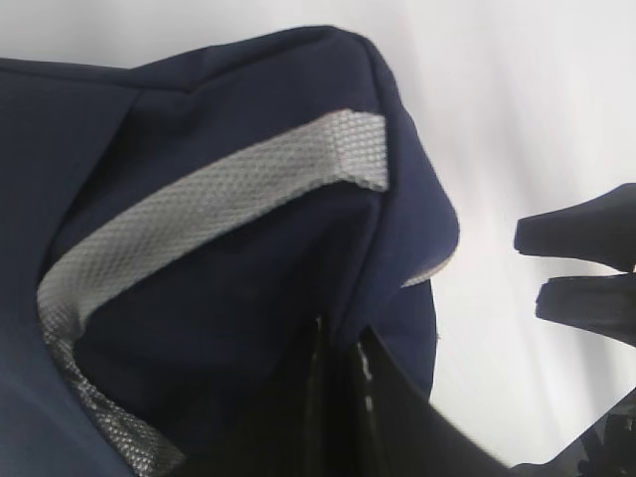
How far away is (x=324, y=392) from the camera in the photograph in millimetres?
87

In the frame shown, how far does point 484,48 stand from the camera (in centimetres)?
42.8

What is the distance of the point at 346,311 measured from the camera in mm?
107

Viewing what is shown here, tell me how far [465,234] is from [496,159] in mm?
75

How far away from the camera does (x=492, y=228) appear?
0.437 m

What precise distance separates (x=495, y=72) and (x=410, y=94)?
0.099 meters

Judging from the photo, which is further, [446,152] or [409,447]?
[446,152]

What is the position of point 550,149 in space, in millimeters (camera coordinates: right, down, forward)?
(222, -70, 471)

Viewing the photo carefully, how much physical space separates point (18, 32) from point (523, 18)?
0.404 m

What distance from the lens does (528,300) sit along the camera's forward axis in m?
0.463

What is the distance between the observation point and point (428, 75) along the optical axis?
1.311ft

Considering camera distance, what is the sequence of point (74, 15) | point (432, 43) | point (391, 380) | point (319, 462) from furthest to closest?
point (432, 43) → point (74, 15) → point (391, 380) → point (319, 462)

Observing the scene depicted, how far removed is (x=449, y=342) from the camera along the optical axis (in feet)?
1.373

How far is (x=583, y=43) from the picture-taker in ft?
1.624

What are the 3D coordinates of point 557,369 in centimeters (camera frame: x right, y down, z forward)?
(23.7, 14.5, 48.7)

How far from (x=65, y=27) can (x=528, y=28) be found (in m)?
0.386

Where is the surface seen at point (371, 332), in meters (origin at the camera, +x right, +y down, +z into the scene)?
(0.011, 0.024, 0.106)

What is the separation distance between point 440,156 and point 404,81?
0.223 feet

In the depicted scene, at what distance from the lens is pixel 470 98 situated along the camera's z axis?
0.421 m

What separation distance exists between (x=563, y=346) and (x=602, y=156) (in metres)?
0.200

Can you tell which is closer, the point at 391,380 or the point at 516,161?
the point at 391,380

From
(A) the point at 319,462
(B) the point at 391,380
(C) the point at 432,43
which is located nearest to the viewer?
(A) the point at 319,462

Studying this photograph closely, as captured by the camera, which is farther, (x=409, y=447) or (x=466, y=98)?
(x=466, y=98)
